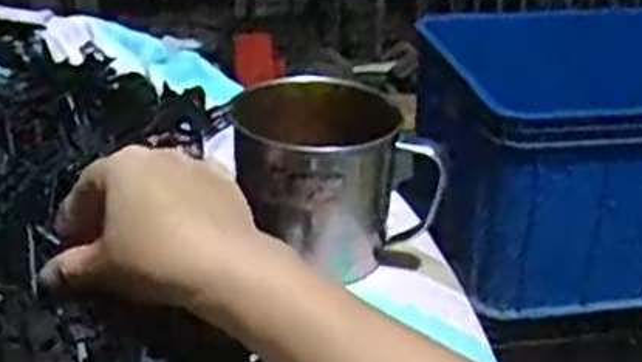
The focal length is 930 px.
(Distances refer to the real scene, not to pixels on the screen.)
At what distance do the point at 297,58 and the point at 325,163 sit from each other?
233.1 centimetres

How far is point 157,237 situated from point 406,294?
6.96 inches

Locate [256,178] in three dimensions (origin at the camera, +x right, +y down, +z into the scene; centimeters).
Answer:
(-3.5, -0.1, 49.5)

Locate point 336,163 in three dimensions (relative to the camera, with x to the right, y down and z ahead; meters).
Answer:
(0.008, -0.009, 0.491)

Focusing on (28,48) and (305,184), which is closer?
(305,184)

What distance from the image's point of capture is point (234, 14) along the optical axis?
2.859m

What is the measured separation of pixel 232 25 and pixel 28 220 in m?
2.475

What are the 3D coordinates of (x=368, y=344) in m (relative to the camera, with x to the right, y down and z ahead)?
(0.018, 0.062, 0.353)

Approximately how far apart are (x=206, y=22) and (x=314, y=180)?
2.485m

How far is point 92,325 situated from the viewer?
0.404 meters

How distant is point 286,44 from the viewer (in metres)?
2.810

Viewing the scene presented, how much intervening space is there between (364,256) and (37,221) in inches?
7.01

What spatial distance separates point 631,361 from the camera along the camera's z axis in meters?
1.615

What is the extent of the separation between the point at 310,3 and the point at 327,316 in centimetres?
241.3

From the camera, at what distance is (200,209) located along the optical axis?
396 mm

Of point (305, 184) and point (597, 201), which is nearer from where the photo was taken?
point (305, 184)

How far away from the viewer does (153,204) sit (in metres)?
0.397

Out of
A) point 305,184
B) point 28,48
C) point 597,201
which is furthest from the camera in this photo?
point 597,201

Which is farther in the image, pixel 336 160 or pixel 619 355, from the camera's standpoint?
pixel 619 355

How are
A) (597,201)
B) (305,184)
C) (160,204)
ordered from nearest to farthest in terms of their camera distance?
(160,204), (305,184), (597,201)

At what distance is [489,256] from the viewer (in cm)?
160.0

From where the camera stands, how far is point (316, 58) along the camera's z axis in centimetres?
276.2

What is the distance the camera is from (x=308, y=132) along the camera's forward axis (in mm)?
534
